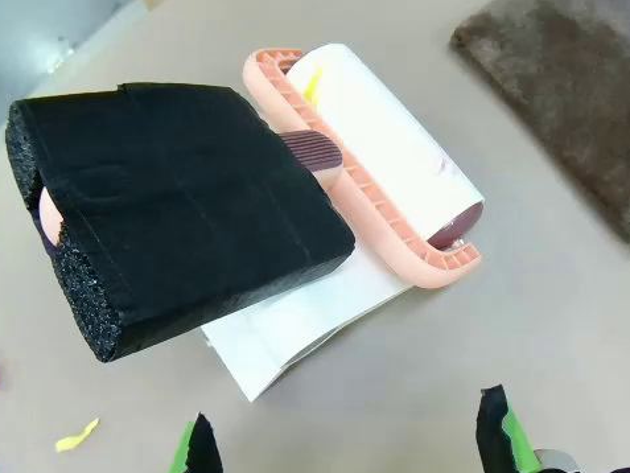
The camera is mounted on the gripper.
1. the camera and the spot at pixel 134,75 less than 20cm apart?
nope
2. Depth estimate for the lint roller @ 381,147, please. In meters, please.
0.196m.
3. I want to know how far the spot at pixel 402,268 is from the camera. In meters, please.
The depth is 0.183m.
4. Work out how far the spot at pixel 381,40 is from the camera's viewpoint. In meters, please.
Approximately 0.272m.
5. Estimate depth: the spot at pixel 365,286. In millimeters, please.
Somewhere near 177mm.
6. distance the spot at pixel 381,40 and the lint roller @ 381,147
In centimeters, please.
approx 11.2cm
